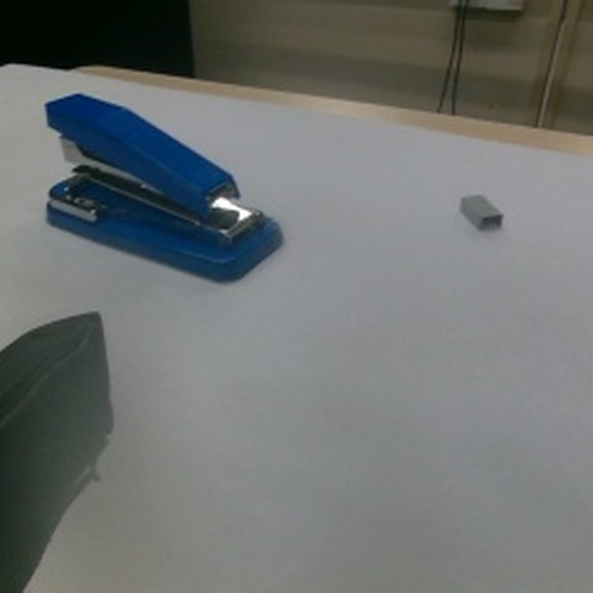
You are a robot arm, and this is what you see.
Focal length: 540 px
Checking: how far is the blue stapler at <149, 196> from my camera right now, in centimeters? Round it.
I'd say 27cm.
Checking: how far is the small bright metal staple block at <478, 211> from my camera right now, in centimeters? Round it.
I'd say 28cm.
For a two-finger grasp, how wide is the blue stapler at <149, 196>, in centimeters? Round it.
6cm, roughly.
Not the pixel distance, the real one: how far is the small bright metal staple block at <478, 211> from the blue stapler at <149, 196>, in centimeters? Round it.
Estimated: 17cm.
